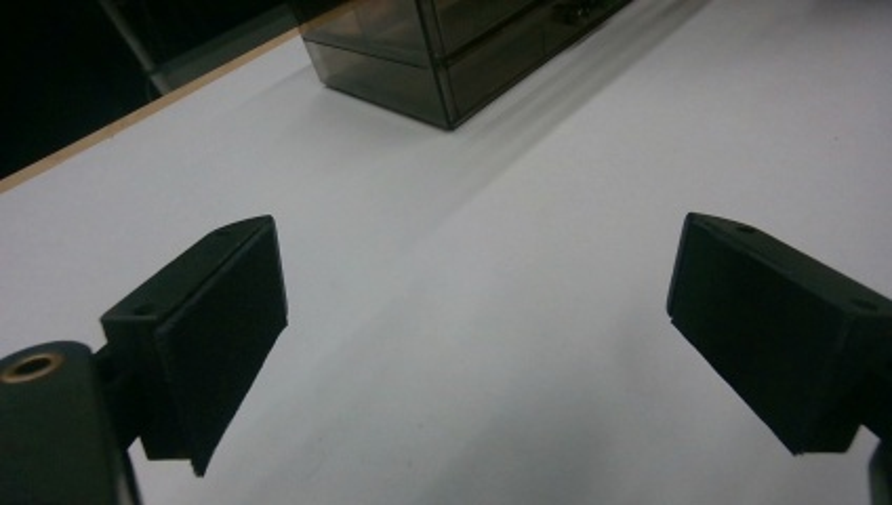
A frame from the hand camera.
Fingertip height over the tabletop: 1.5 inches
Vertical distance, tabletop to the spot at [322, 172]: 0.0 inches
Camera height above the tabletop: 4.9 inches
